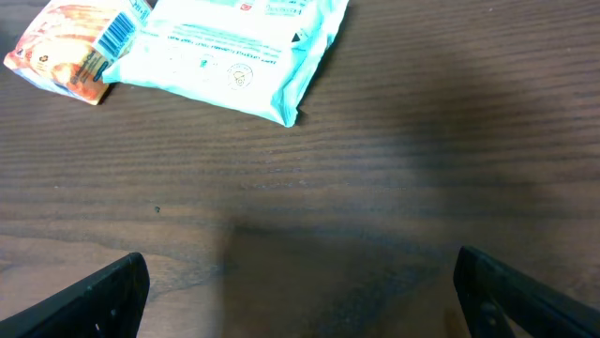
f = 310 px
how much left or right till im lined up with the bag at (226,52)
In millimetres, please. -> The lateral offset of the bag at (226,52) from the gripper fingertips is 34 mm left.
what's the forward distance to the bag at (226,52) from the fingertips along the gripper's pointing direction
In millimetres, please. -> The approach depth from the fingertips to the bag at (226,52) is about 79 mm.
image from the wrist: is it up or down to get on the bag at (226,52) -> To aim directly at the bag at (226,52), the end effector must shift, in its own camera frame, up.
